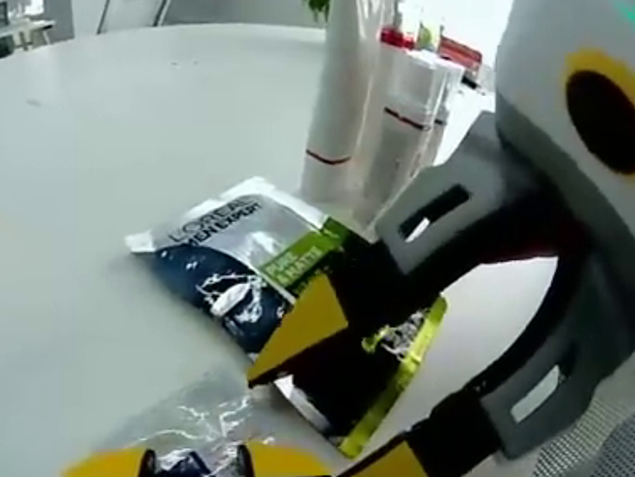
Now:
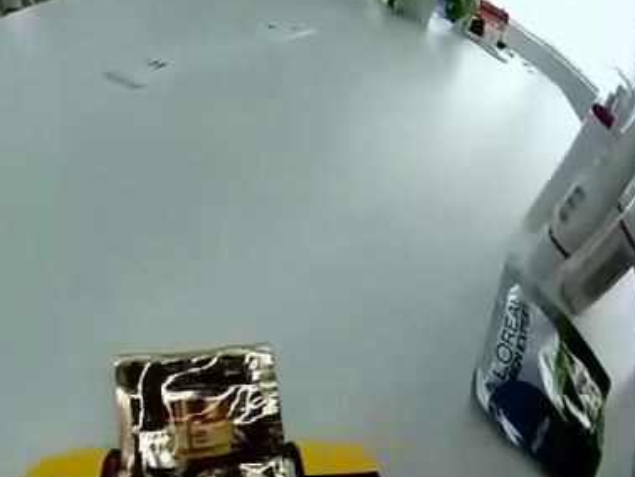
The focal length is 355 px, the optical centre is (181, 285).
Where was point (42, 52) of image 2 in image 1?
[3, 87]
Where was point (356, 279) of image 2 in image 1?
[78, 186]
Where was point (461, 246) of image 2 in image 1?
[199, 171]
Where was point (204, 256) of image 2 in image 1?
[2, 179]
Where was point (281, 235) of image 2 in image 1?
[48, 169]
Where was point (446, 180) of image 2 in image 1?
[228, 139]
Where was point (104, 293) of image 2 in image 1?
out of view
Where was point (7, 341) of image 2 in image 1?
out of view
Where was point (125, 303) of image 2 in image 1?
out of view
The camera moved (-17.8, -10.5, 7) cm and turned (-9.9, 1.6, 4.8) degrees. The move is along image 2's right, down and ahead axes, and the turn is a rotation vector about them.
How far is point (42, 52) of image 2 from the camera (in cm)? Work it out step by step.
In image 1: (3, 87)
Lens distortion: too large to triangulate
Depth ≈ 34.1 cm
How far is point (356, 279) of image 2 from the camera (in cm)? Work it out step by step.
In image 1: (78, 186)
Lens distortion: too large to triangulate
Depth ≈ 16.1 cm
